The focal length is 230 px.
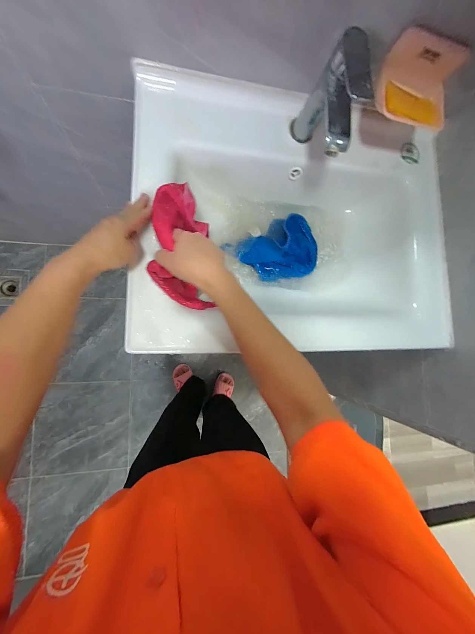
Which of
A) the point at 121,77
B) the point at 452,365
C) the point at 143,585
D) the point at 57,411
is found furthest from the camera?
the point at 57,411

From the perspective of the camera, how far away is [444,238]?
467 millimetres

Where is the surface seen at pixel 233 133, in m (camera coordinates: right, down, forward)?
(-0.008, -0.345, 0.434)

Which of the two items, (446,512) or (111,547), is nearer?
(111,547)

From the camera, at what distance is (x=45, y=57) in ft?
1.220

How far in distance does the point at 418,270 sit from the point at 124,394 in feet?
3.875

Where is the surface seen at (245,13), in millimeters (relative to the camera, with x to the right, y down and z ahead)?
(11, -441, 337)

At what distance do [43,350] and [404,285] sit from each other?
609mm

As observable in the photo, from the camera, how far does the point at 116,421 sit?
3.541ft

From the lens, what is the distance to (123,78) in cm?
39.8

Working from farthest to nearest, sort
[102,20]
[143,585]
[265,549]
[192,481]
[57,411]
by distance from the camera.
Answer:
[57,411] → [102,20] → [192,481] → [265,549] → [143,585]

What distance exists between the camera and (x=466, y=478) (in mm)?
1309

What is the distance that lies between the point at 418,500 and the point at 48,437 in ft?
6.485

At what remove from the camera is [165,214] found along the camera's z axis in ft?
1.169

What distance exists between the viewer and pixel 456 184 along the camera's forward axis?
0.453 m

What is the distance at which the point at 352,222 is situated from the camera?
0.525 metres

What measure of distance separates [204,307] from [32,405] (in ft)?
0.782

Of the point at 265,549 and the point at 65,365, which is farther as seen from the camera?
the point at 65,365

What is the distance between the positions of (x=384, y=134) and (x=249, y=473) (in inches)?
25.89

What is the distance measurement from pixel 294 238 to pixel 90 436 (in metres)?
1.200

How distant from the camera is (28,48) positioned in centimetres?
36.2

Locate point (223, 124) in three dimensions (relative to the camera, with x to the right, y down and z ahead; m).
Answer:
(-0.026, -0.347, 0.417)
